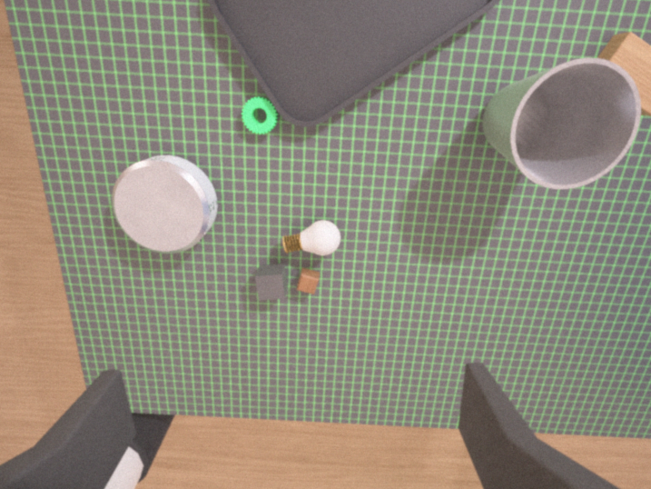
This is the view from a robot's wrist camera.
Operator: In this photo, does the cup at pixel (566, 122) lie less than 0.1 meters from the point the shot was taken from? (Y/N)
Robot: N.
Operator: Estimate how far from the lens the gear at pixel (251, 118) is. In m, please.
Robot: The distance from the camera to the gear at pixel (251, 118) comes out to 0.336 meters.
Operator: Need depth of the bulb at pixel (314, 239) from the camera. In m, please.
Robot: Along the camera's viewing axis, the bulb at pixel (314, 239) is 0.354 meters out.
